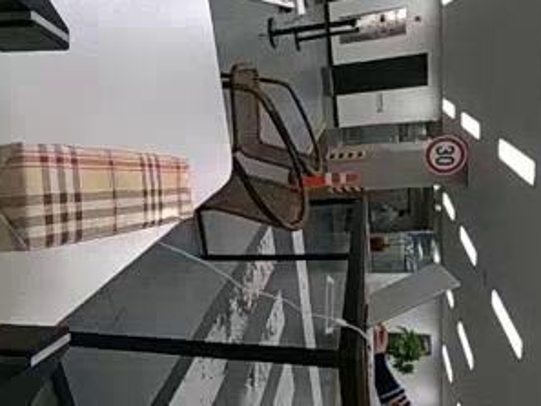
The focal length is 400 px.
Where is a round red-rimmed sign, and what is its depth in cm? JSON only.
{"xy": [449, 150], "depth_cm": 443.5}
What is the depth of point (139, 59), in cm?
36.0
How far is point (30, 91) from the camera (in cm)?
24.3
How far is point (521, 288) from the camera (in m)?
4.874
